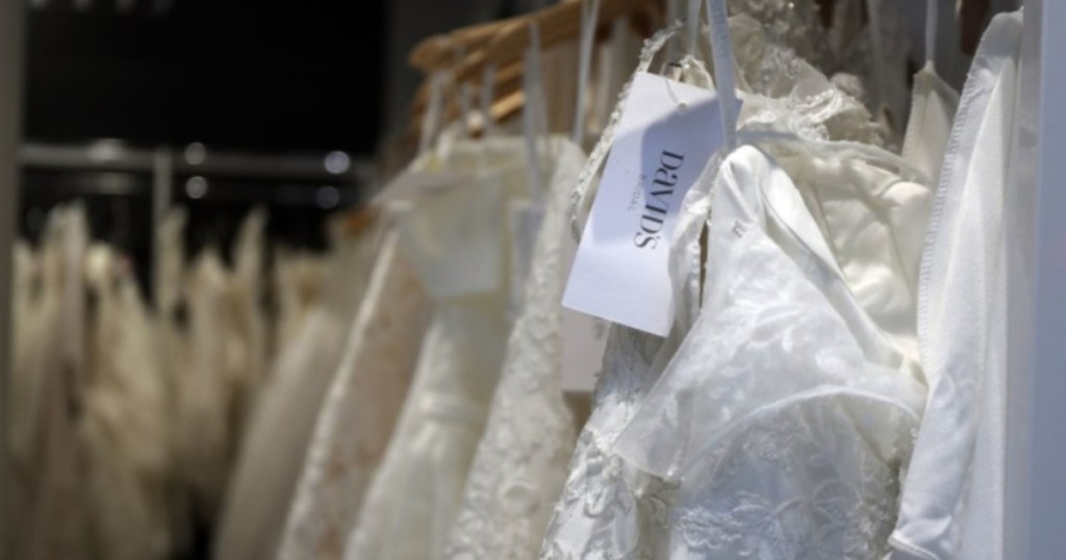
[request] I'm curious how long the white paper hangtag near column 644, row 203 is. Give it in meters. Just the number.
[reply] 0.18
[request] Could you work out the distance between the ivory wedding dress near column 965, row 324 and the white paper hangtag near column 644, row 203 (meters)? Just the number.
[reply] 0.26
